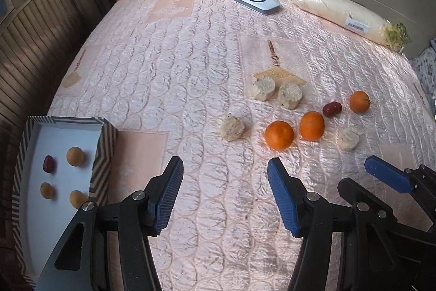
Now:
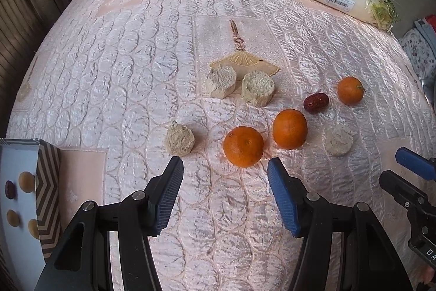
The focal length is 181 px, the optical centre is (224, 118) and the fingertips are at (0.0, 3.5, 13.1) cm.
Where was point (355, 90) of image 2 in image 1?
[363, 101]
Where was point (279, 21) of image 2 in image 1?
[307, 42]
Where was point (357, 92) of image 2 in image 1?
[364, 103]
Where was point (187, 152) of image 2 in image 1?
[237, 137]
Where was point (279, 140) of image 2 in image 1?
[304, 135]
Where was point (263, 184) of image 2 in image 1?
[291, 165]
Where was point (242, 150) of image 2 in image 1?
[279, 136]
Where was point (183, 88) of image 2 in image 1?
[233, 91]
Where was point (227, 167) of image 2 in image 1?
[265, 150]
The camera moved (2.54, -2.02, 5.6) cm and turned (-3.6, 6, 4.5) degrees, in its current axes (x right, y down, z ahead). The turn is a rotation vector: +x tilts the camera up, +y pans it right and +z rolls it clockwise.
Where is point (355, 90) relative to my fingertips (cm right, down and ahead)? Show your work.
In image 1: (363, 101)
Lens distortion: too large to triangulate
Depth by eye ≈ 15.9 cm
Right of the camera ≈ 14.4 cm
Down from the camera ≈ -3.1 cm
From the fingertips = (right, down, depth) − fingertips = (14.4, -3.1, 15.9) − (0.0, 3.5, 13.1) = (14.4, -6.6, 2.8) cm
Is that point where the fingertips would close? no
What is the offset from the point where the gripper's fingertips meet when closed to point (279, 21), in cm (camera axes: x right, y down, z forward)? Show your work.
In image 1: (307, 42)
Lens distortion: too large to triangulate
Depth by eye ≈ 23.3 cm
Right of the camera ≈ 8.3 cm
Down from the camera ≈ -14.5 cm
From the fingertips = (right, down, depth) − fingertips = (8.3, -14.5, 23.3) − (0.0, 3.5, 13.1) = (8.3, -18.0, 10.2) cm
Is that point where the fingertips would close? no
